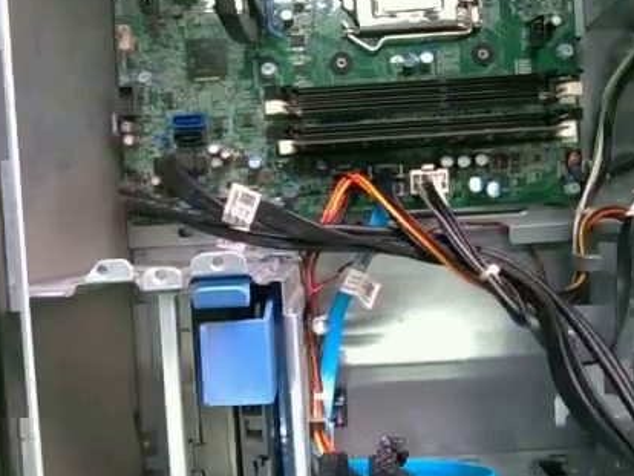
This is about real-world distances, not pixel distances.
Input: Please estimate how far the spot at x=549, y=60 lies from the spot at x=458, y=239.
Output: 12 cm.
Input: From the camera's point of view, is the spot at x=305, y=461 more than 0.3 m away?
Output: No.
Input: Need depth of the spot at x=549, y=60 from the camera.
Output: 32 cm.
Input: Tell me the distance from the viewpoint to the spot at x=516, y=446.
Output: 34 cm.
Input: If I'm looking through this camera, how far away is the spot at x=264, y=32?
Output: 32 cm.
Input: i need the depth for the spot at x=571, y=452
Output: 34 cm.
